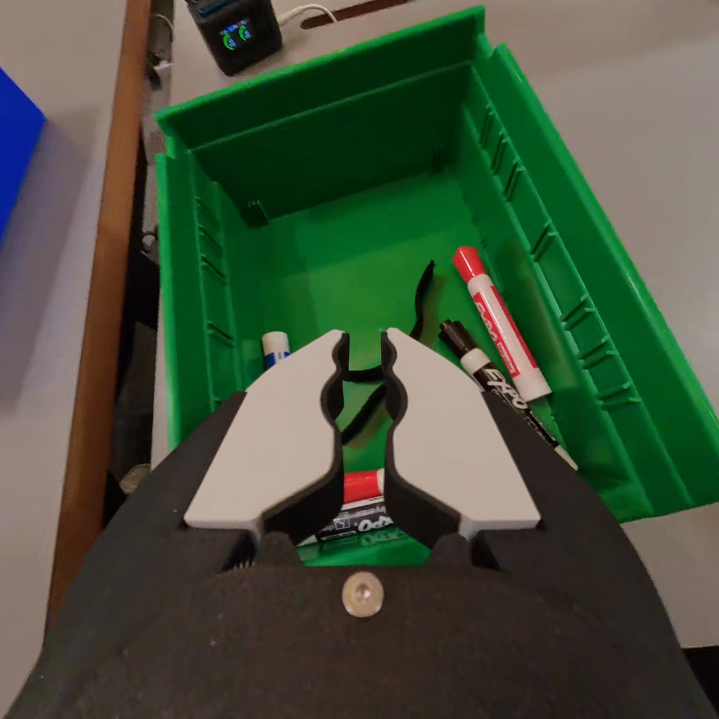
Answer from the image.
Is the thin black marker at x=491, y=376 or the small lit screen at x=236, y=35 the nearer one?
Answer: The thin black marker
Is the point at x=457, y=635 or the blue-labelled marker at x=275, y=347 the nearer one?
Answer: The point at x=457, y=635
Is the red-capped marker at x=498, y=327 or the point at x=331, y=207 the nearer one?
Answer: The red-capped marker at x=498, y=327
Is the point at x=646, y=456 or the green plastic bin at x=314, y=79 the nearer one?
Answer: The point at x=646, y=456
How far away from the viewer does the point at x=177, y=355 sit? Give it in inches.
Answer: 6.7 inches
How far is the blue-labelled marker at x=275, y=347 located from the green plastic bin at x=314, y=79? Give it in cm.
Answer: 17.5 centimeters
